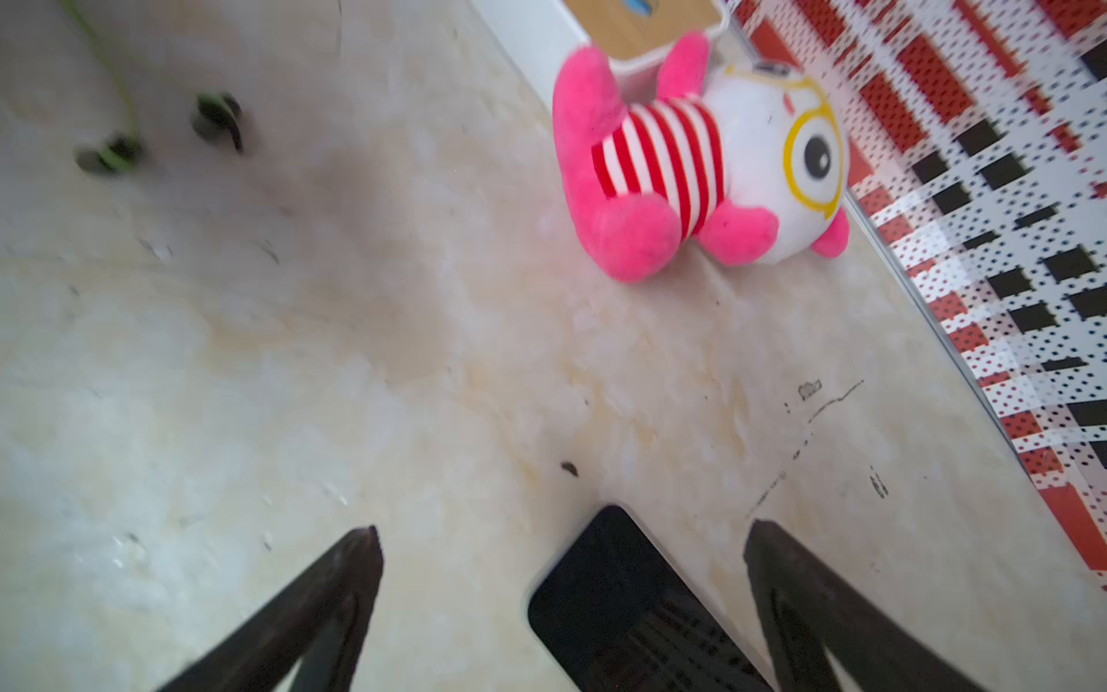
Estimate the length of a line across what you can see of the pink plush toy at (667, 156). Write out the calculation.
Real span ≈ 17.4 cm
Edges: (561, 169), (843, 135)
Span in pixels = √((843 - 561)² + (169 - 135)²) = 284 px
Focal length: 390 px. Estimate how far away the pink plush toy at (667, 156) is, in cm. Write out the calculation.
Depth = focal length × real span / span in pixels = 390 × 17.4 / 284 = 23.9 cm
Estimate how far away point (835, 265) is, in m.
0.330
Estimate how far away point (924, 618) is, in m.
0.255
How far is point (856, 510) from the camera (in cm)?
26.5
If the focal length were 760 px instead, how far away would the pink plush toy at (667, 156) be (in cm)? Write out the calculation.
Depth = focal length × real span / span in pixels = 760 × 17.4 / 284 = 46.6 cm
